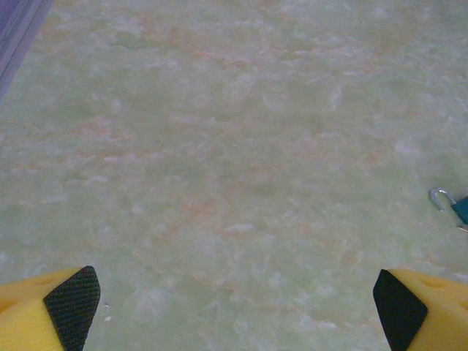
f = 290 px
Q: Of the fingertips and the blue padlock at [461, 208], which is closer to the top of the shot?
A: the blue padlock at [461, 208]
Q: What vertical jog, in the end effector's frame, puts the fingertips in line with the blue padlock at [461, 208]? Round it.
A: 11 centimetres down
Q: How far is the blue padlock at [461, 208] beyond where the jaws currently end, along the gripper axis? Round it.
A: around 19 centimetres
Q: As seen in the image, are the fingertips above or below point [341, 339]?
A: above
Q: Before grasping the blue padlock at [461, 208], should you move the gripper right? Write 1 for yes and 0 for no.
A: 1
